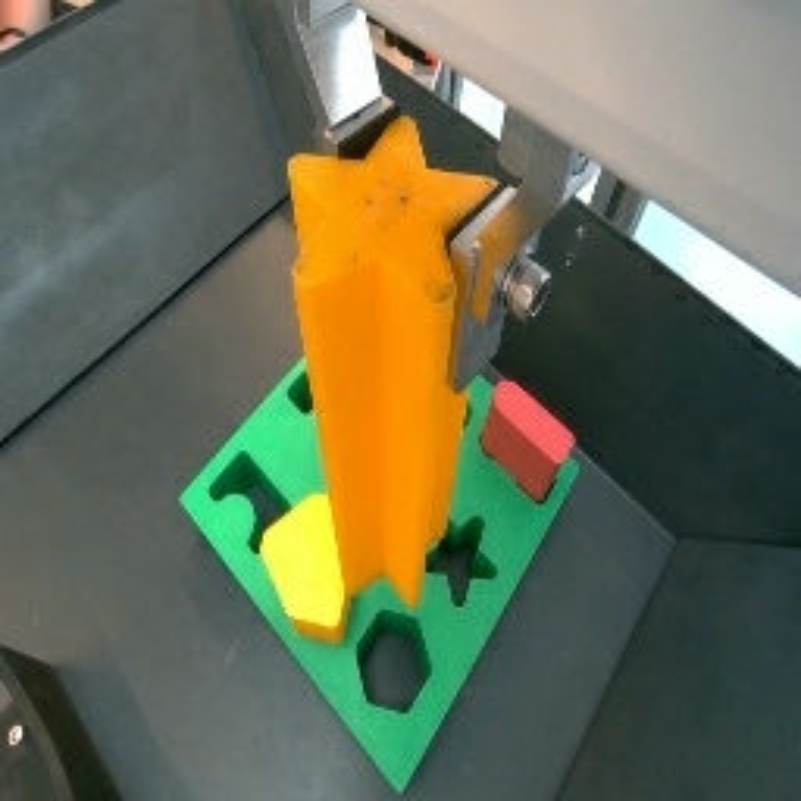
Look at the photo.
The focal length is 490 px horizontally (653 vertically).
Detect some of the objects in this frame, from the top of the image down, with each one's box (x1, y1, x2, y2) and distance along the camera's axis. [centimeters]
green shape sorter board: [181, 363, 579, 792]; 39.7 cm
red block: [482, 382, 576, 504]; 35.8 cm
yellow block: [260, 494, 350, 645]; 31.6 cm

